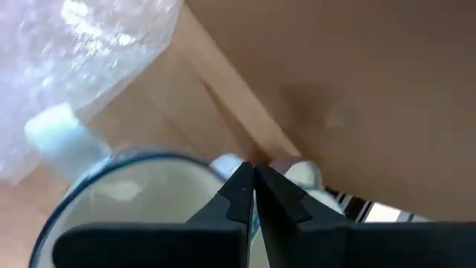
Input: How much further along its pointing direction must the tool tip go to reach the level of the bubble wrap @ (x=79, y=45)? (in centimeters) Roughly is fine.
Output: 8
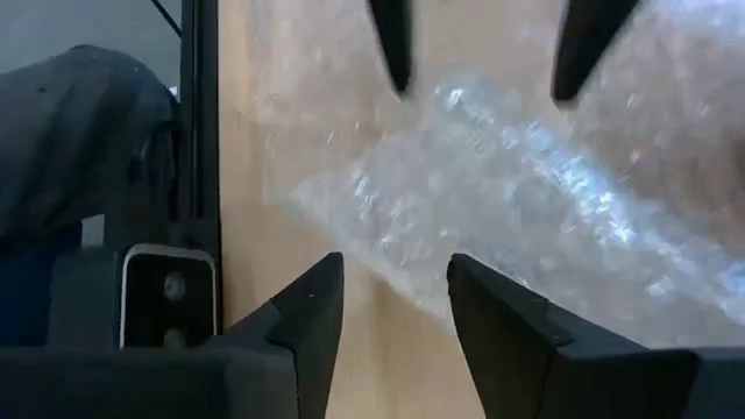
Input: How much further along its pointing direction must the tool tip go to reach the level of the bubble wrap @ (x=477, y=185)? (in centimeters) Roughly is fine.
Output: 4
